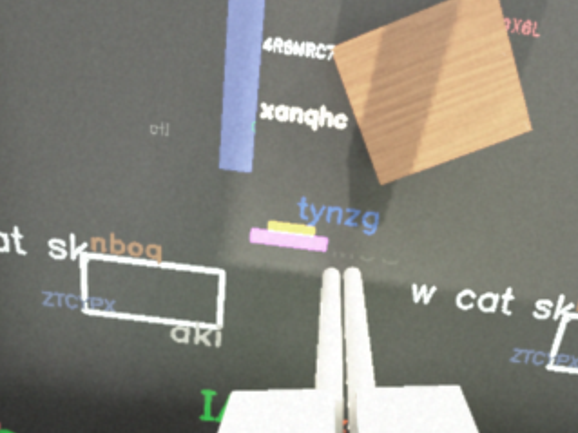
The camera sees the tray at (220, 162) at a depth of 0.13 m.
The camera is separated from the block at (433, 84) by 0.10 m.
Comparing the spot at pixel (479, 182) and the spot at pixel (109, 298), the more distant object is the spot at pixel (109, 298).
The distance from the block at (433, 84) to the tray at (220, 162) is 0.06 m.
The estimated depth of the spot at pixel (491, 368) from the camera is 0.14 m.
